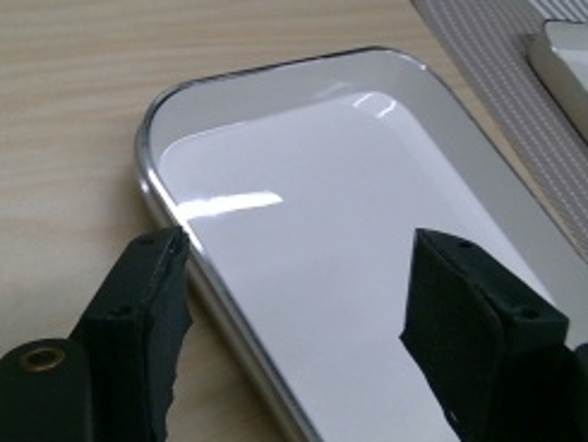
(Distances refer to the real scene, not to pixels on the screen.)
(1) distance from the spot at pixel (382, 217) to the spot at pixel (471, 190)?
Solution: About 4.7 cm
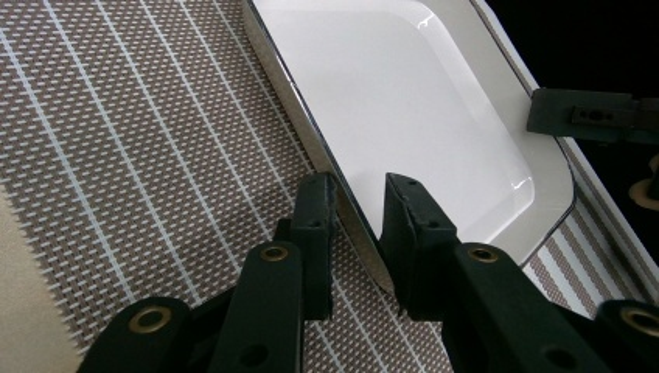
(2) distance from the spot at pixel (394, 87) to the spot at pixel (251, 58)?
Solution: About 7.0 cm
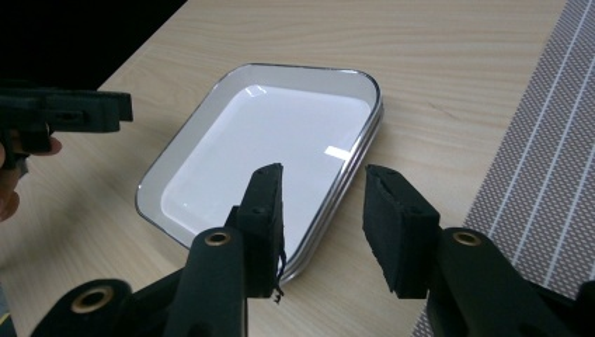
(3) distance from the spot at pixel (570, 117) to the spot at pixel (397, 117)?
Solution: About 9.2 cm
